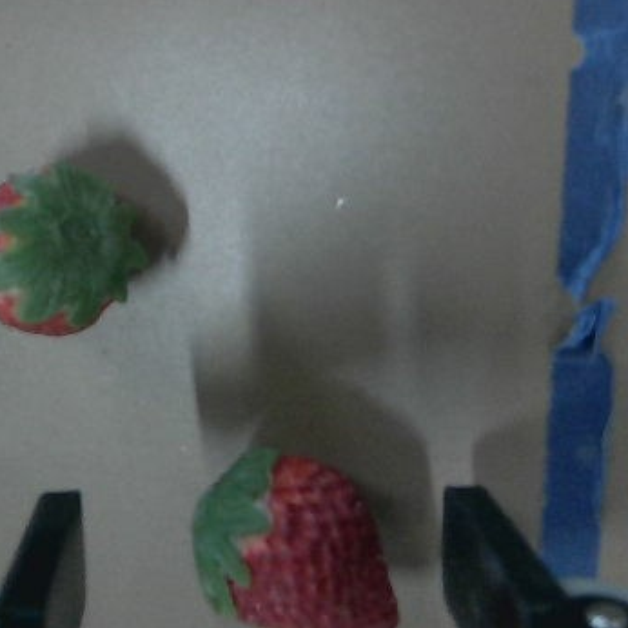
How close are the fingertips to the red strawberry at [289, 554], distance-wise, in mm? Answer in JSON.
Answer:
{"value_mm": 13}
